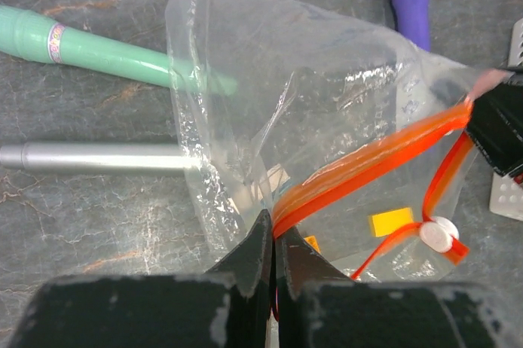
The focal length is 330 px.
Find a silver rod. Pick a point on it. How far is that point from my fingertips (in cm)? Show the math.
Where the fingertips would meet: at (275, 218), depth ≈ 14.9 cm
Silver rod: at (90, 155), depth ≈ 30.4 cm
Forward = object depth - fingertip depth = 30.4 - 14.9 = 15.5 cm
Right of the fingertips ≈ -17.5 cm
Down from the fingertips ≈ -3.9 cm
Distance = sqrt(forward^2 + right^2 + down^2) = sqrt(15.5^2 + (-17.5)^2 + (-3.9)^2) = 23.7 cm
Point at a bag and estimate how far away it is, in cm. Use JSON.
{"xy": [294, 56], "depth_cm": 37.6}
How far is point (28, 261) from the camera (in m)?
0.309
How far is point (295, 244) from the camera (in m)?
0.102
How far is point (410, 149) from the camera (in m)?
0.137
